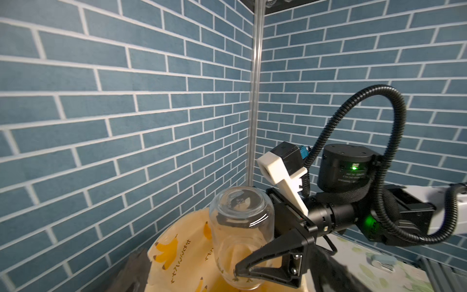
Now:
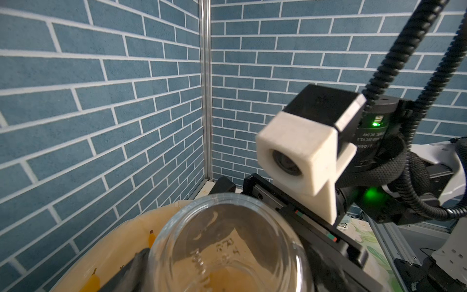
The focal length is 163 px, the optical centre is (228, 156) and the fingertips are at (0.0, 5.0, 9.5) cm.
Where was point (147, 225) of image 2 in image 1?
[203, 214]
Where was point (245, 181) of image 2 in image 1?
[266, 190]
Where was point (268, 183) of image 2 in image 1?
[277, 192]
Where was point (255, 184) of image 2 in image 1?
[271, 193]
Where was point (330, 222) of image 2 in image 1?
[304, 213]
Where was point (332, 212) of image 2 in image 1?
[300, 204]
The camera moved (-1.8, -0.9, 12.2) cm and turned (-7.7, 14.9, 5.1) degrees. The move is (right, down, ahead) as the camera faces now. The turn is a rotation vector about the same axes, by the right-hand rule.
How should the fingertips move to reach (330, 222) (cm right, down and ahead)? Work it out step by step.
Same point in image 1: (304, 213)
Lens distortion: small
With the camera's turn undone = (304, 213) rotated by (7.7, -14.9, -5.1) degrees = (259, 181)
Shift in x = 259 − 330 = -71 px
Pixels from centre = 259 − 228 = 31 px
Depth = (focal length × move right − pixels from centre × move ahead) / shift = (163 × (-1.8) − 31 × 12.2) / (-71) = (-293.4 − 378.2) / (-71) = -671.6 / (-71) = 9.5 cm
Right of the camera ≈ 5.9 cm
Down from the camera ≈ 3.6 cm
From the fingertips = (right, down, depth) − fingertips = (5.9, 3.6, 9.5) − (0.0, 5.0, 9.5) = (5.9, -1.4, 0.0) cm
Between the fingers? no
